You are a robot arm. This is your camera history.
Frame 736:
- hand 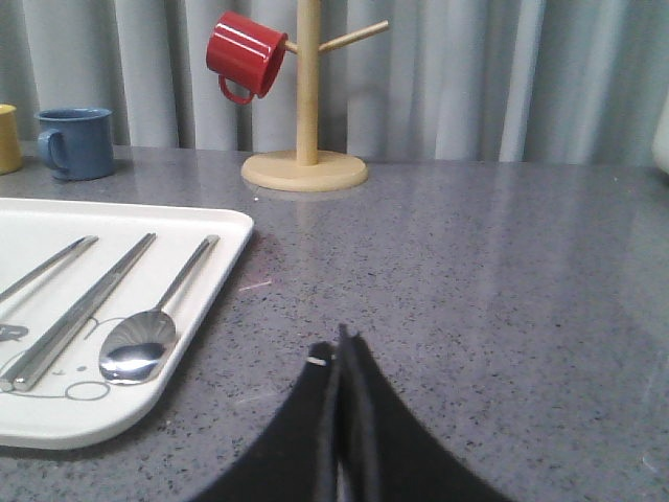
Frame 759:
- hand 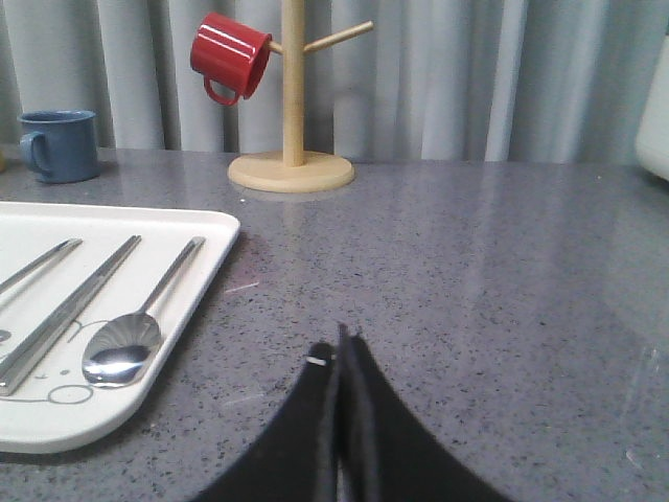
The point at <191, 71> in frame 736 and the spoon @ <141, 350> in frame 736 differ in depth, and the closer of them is the spoon @ <141, 350> in frame 736.
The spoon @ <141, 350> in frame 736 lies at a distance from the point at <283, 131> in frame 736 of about 18.5 inches.
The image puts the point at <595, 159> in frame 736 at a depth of 27.4 inches.
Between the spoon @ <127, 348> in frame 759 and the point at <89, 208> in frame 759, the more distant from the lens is the point at <89, 208> in frame 759.
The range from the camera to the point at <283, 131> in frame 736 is 27.1 inches.
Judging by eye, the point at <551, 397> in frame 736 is 10.0 inches from the camera.
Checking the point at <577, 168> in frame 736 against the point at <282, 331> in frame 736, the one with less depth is the point at <282, 331> in frame 736.
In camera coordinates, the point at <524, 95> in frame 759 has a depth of 26.6 inches.
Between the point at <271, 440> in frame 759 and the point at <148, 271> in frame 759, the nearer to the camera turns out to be the point at <271, 440> in frame 759.
